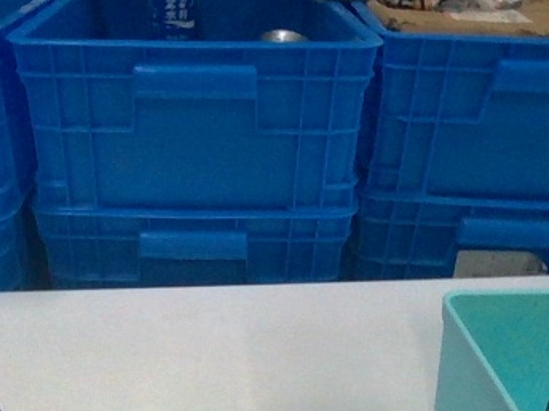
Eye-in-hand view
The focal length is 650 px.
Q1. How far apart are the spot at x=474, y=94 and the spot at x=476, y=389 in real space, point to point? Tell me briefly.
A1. Around 34.5 centimetres, point to point.

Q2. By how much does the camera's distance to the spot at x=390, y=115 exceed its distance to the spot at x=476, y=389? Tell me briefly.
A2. About 27.8 centimetres.

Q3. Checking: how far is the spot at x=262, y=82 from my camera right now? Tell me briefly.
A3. That's 55.7 centimetres.

